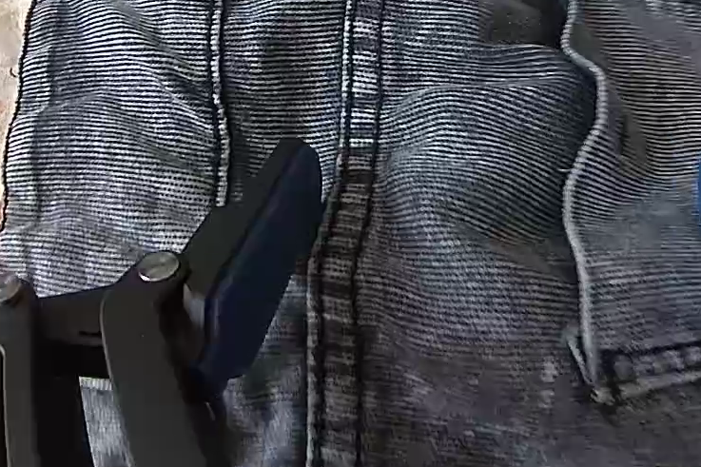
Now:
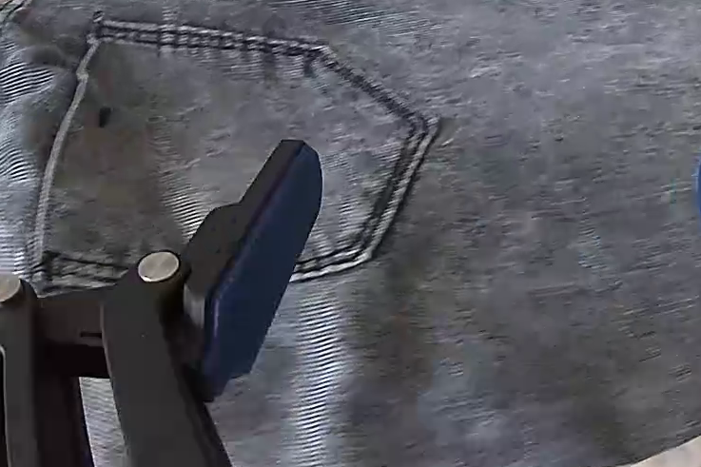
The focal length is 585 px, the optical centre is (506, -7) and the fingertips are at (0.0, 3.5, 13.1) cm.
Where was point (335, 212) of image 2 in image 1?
out of view
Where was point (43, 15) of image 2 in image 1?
out of view
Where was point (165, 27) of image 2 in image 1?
out of view
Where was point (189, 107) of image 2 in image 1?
[693, 83]
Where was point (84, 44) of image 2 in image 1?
out of view
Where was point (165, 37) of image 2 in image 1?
out of view
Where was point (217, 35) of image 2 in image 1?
out of view
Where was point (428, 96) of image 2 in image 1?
out of view
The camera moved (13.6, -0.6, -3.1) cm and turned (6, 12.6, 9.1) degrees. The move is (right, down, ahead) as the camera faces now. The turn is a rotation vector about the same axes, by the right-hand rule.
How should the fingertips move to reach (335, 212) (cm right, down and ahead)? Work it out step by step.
Match in image 1: out of view, so can't triangulate
Depth ≈ 16.1 cm
Right of the camera ≈ -5.1 cm
Down from the camera ≈ 6.5 cm
Offset = (right, down, depth) - fingertips = (-5.1, 6.5, 16.1) - (0.0, 3.5, 13.1) = (-5.1, 3.0, 3.0) cm
Between the fingers? no
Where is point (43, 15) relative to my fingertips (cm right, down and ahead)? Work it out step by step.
Match in image 1: out of view, so can't triangulate
Depth ≈ 17.7 cm
Right of the camera ≈ -18.2 cm
Down from the camera ≈ 0.9 cm
Offset = (right, down, depth) - fingertips = (-18.2, 0.9, 17.7) - (0.0, 3.5, 13.1) = (-18.2, -2.6, 4.6) cm
Between the fingers? no
